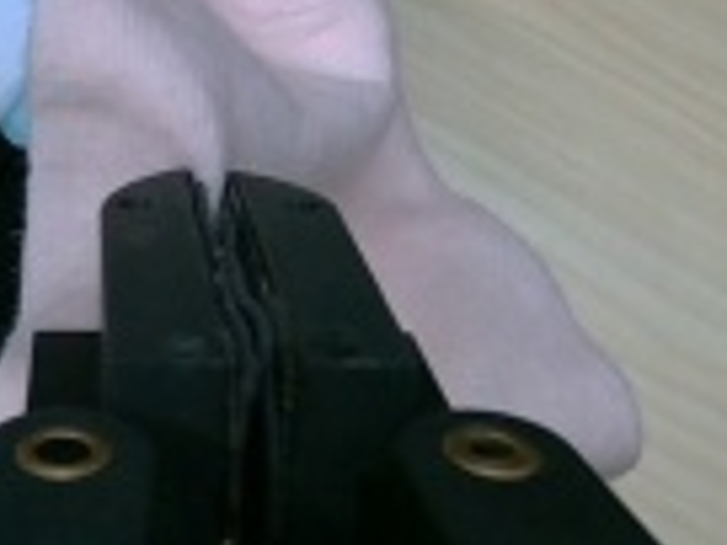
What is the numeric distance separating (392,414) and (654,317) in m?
0.297

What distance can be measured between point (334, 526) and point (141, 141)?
56mm

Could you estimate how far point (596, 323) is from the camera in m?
0.362

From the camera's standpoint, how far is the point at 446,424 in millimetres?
76

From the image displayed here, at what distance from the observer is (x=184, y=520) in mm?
80

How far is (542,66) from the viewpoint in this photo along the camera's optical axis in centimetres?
38.0

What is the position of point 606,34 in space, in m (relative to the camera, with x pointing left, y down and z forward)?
(-0.074, -0.075, 0.387)

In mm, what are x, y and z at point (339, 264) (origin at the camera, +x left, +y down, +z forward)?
(2, -1, 92)

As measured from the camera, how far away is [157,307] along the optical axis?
84 millimetres

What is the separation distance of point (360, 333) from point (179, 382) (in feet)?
0.043

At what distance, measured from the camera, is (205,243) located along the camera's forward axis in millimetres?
96

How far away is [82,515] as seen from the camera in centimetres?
6.4

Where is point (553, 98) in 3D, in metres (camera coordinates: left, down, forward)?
(-0.056, -0.054, 0.378)

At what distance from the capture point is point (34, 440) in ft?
0.230

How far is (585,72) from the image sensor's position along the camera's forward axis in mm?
382
